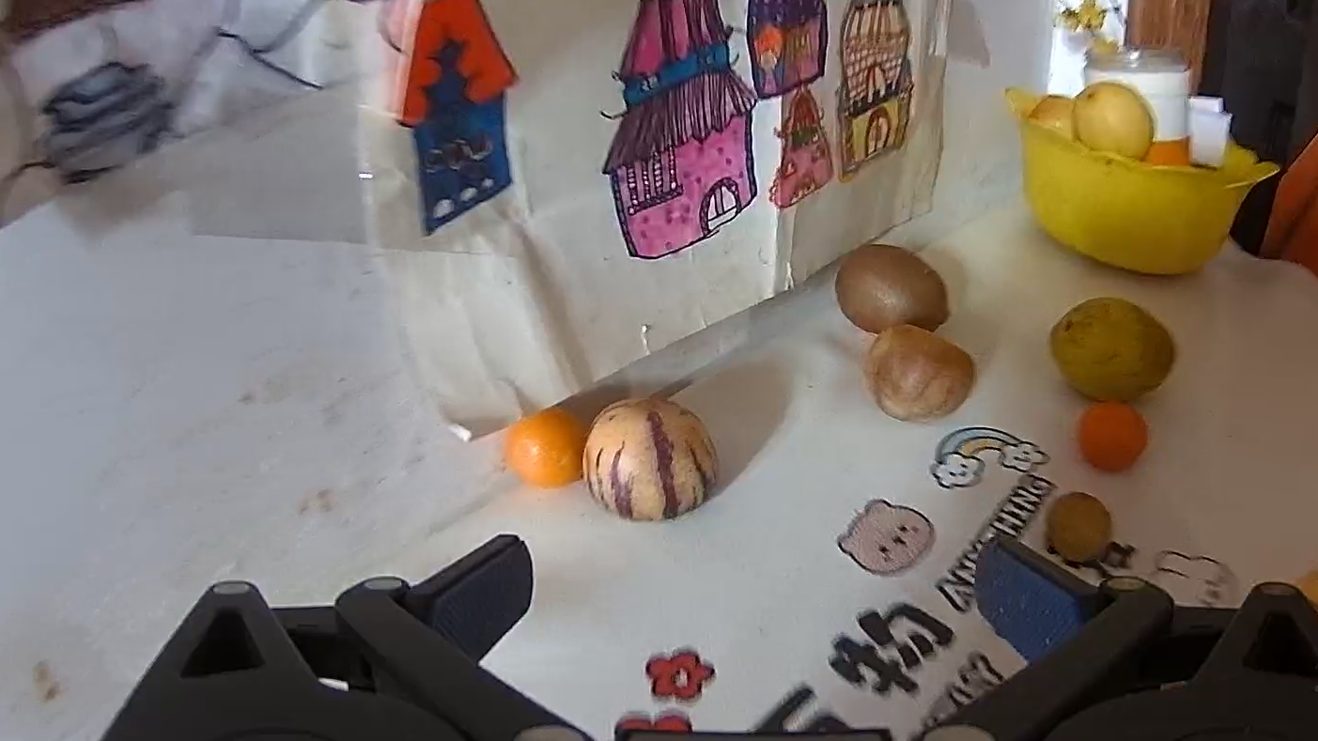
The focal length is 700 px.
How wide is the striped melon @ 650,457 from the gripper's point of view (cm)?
Something like 5.1 centimetres.
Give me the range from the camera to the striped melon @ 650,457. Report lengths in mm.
Estimated at 252 millimetres.
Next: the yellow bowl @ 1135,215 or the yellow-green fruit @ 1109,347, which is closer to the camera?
It's the yellow-green fruit.
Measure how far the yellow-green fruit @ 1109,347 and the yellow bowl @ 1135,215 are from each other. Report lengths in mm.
Estimated: 163 millimetres.
